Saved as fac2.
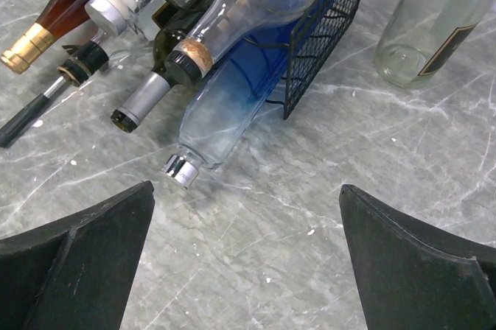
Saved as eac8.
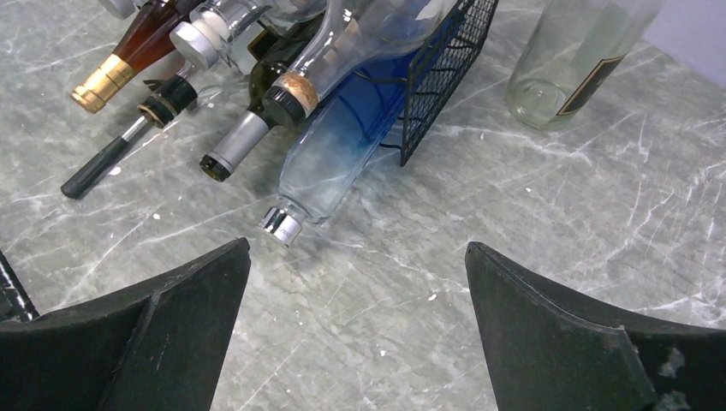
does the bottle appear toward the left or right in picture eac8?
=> left
